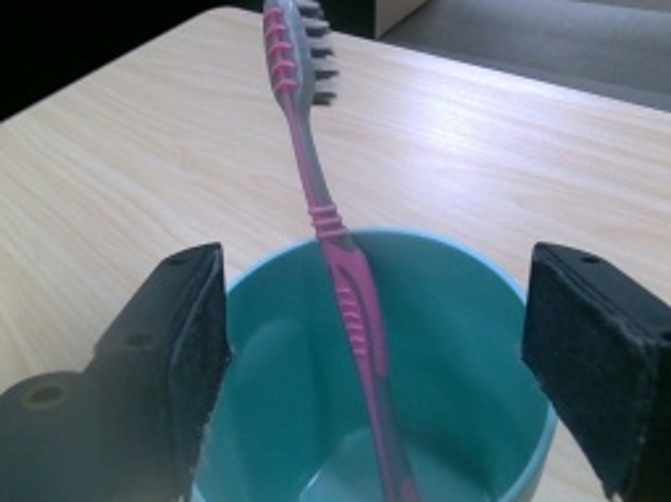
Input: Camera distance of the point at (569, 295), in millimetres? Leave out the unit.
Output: 84
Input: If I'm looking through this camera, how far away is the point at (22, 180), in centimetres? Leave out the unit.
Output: 39.8
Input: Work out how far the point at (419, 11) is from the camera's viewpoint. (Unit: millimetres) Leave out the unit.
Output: 2030
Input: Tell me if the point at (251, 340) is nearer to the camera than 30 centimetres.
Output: yes
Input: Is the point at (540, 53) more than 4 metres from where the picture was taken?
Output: no
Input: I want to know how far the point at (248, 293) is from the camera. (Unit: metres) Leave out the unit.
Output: 0.156
